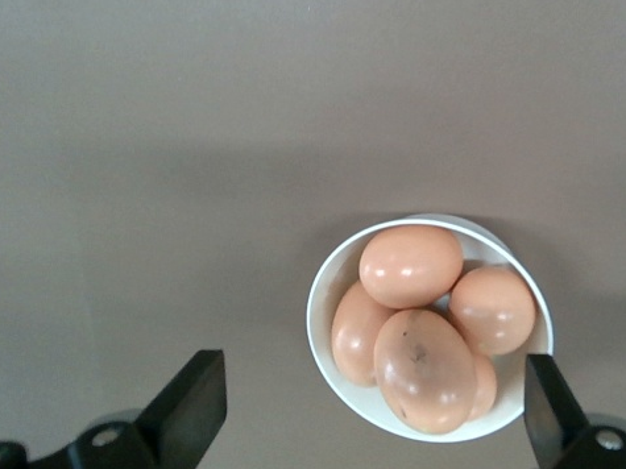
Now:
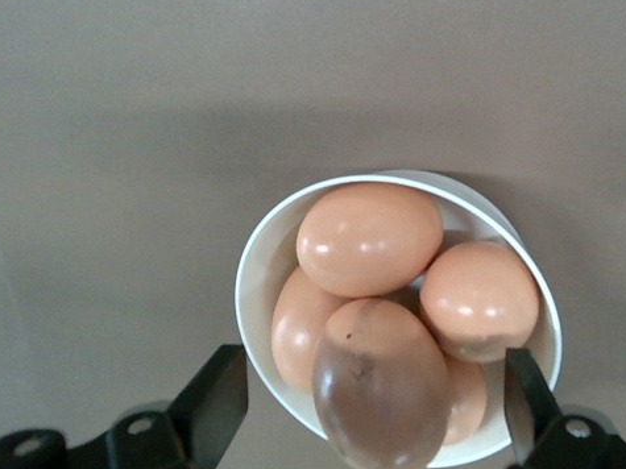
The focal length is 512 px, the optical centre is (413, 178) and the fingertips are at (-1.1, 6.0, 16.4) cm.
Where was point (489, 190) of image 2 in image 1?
[497, 228]
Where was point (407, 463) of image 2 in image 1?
[448, 423]
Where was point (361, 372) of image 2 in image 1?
[417, 357]
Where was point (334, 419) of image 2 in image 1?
[395, 394]
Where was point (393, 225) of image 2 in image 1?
[429, 256]
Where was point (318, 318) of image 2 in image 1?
[372, 325]
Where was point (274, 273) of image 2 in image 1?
[333, 293]
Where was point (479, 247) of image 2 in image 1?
[491, 270]
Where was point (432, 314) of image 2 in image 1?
[460, 319]
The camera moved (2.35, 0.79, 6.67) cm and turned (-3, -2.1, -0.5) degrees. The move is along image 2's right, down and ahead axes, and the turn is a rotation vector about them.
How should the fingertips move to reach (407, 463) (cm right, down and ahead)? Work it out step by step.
In image 1: (448, 423)
Lens distortion: small
Corrected for the turn = (448, 423) rotated by (3, 2.1, 0.5) degrees = (464, 392)
Shift in y = 392 - 463 = -71 px
Pixels from centre = 392 - 178 = 214 px
Depth = (focal length * move down - pixels from centre * move ahead) / shift = (512 * 0.79 - 214 * 6.67) / (-71) = (404.48 - 1427.38) / (-71) = -1022.9 / (-71) = 14.4 cm
Right of the camera = (x - centre x) * depth / focal length = (407 - 413) * 14.4 / 512 = -0.2 cm
Down from the camera = (y - centre y) * depth / focal length = (463 - 178) * 14.4 / 512 = 8.0 cm
From the fingertips = (right, down, depth) - fingertips = (-0.2, 8.0, 14.4) - (-1.1, 6.0, 16.4) = (0.9, 2.0, -2.0) cm
Between the fingers? no
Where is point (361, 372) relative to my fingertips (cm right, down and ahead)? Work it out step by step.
In image 1: (417, 357)
Lens distortion: small
Corrected for the turn = (417, 357) rotated by (3, 2.1, 0.5) degrees = (434, 328)
Shift in x = 434 - 361 = 73 px
Pixels from centre = 434 - 413 = 21 px
Depth = (focal length * move right - pixels from centre * move ahead) / shift = (512 * 2.35 - 21 * 6.67) / 73 = (1203.2 - 140.07) / 73 = 1063.13 / 73 = 14.6 cm
Right of the camera = (x - centre x) * depth / focal length = (361 - 413) * 14.6 / 512 = -1.5 cm
Down from the camera = (y - centre y) * depth / focal length = (372 - 178) * 14.6 / 512 = 5.5 cm
From the fingertips = (right, down, depth) - fingertips = (-1.5, 5.5, 14.6) - (-1.1, 6.0, 16.4) = (-0.4, -0.5, -1.8) cm
Between the fingers? yes
